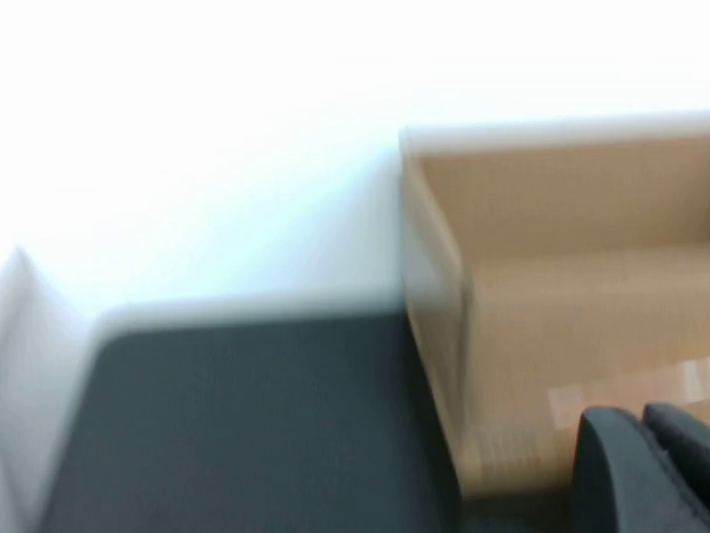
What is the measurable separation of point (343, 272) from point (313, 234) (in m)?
0.05

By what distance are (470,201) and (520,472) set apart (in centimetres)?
23.2

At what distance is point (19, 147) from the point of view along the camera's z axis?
56.1cm

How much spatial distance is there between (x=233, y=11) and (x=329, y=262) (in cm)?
22.5

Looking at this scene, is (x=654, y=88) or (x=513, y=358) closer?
(x=513, y=358)

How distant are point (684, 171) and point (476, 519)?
352 mm

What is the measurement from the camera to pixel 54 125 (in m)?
0.56

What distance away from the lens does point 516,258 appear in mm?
631

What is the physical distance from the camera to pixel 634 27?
1.875 ft

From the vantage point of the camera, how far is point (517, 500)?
0.47 metres

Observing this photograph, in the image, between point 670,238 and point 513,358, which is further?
point 670,238

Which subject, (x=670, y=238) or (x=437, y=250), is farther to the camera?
(x=670, y=238)

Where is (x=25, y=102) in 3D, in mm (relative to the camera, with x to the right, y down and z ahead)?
(-251, -124, 546)

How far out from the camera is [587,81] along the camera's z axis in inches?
23.16

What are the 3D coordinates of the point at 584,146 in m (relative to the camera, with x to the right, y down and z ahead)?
(0.189, -0.099, 0.590)

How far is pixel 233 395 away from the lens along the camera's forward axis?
566 mm

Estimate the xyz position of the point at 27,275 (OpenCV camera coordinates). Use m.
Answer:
(-0.281, 0.008, 0.613)

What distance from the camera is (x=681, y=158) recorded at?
1.986 ft

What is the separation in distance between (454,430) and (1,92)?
415 millimetres

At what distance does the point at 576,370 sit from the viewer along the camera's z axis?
430 millimetres

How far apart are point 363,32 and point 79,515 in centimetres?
39.8
